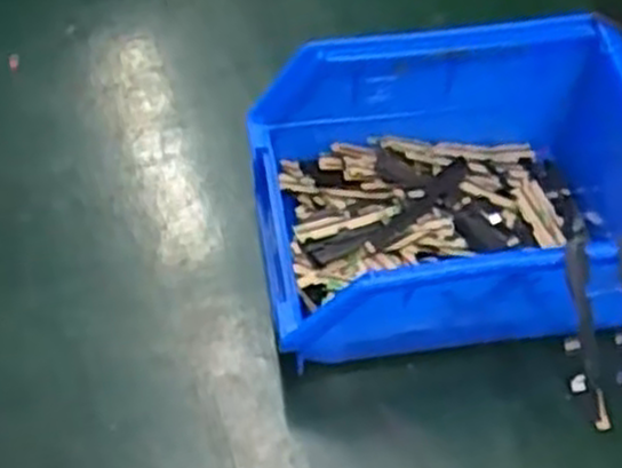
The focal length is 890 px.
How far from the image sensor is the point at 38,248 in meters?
0.367

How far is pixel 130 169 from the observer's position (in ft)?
1.263

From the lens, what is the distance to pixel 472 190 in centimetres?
35.6

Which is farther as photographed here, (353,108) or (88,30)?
(88,30)

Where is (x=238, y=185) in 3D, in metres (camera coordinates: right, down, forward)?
(-0.031, -0.021, 0.380)

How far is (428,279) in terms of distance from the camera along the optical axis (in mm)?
277

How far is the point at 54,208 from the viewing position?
37.9cm

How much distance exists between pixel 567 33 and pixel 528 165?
63 millimetres

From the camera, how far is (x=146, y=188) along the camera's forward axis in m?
0.379

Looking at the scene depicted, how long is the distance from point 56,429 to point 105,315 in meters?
0.048

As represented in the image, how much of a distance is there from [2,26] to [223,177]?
0.151 metres

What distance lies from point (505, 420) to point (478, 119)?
0.120 meters

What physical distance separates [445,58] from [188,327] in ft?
0.465

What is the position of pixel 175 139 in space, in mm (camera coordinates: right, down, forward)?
(-61, -42, 394)

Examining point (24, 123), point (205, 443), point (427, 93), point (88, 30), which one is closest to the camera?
point (205, 443)

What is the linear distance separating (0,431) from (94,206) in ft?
0.337

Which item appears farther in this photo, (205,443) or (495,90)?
(495,90)

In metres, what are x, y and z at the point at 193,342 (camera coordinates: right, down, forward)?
(-0.045, 0.042, 0.341)

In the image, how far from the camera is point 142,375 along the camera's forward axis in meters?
0.331

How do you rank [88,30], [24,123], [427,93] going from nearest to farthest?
[427,93]
[24,123]
[88,30]

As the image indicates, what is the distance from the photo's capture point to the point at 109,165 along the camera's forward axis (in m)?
0.389

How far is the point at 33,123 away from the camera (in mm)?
402

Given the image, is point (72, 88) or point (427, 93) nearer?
point (427, 93)
